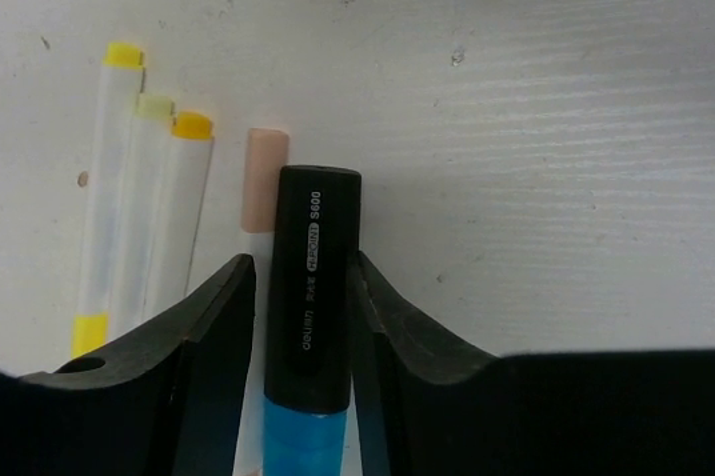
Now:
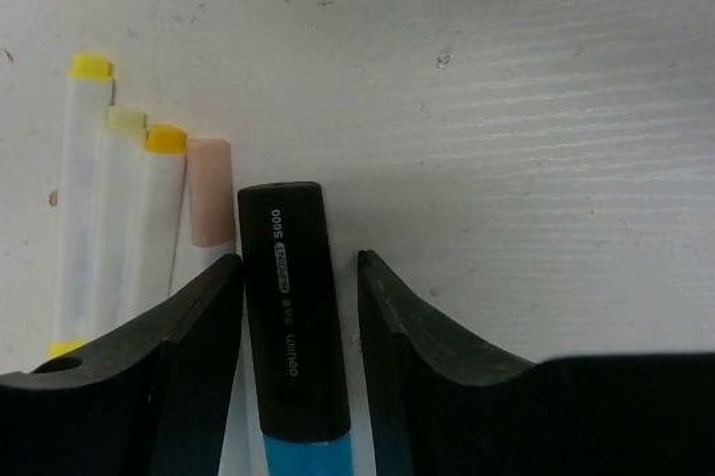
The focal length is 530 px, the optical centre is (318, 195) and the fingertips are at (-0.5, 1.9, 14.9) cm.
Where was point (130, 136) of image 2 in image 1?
[158, 122]
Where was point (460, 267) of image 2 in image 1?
[466, 255]
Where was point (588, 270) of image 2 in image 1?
[589, 262]
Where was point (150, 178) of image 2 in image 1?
[176, 162]
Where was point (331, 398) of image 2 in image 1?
[337, 372]
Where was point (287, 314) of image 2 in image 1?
[310, 290]
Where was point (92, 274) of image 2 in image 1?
[117, 252]
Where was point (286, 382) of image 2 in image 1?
[297, 353]
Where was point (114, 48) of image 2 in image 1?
[145, 38]
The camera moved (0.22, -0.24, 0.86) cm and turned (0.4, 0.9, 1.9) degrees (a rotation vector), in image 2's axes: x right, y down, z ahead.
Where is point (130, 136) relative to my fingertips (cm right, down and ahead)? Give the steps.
Match in image 1: (158, 122)
Lens distortion: small
Corrected for the turn = (158, 122) rotated by (-0.4, -0.9, -1.9) degrees = (147, 131)
Shift in x = 147 - 130 = 17 px
Pixels from centre = 147 - 318 = -171 px
Depth = (focal length × move right - pixels from centre × move ahead) / shift = (530 × 0.22 - (-171) × 0.86) / 17 = (116.6 - (-147.06)) / 17 = 263.66 / 17 = 15.5 cm
Right of the camera = (x - centre x) × depth / focal length = (130 - 318) × 15.5 / 530 = -5.5 cm
Down from the camera = (y - centre y) × depth / focal length = (136 - 195) × 15.5 / 530 = -1.7 cm
Offset = (right, down, depth) - fingertips = (-5.5, -1.7, 15.5) - (-0.5, 1.9, 14.9) = (-5.0, -3.6, 0.6) cm
Would the fingertips close on that exact spot? no
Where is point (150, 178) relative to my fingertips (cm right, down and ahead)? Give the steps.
Match in image 1: (176, 162)
Lens distortion: small
Corrected for the turn = (176, 162) rotated by (-0.4, -0.9, -1.9) degrees = (166, 170)
Shift in x = 166 - 150 = 16 px
Pixels from centre = 166 - 318 = -152 px
Depth = (focal length × move right - pixels from centre × move ahead) / shift = (530 × 0.22 - (-152) × 0.86) / 16 = (116.6 - (-130.72)) / 16 = 247.32 / 16 = 15.5 cm
Right of the camera = (x - centre x) × depth / focal length = (150 - 318) × 15.5 / 530 = -4.9 cm
Down from the camera = (y - centre y) × depth / focal length = (178 - 195) × 15.5 / 530 = -0.5 cm
Offset = (right, down, depth) - fingertips = (-4.9, -0.5, 15.5) - (-0.5, 1.9, 14.9) = (-4.4, -2.4, 0.6) cm
Would the fingertips close on that exact spot? no
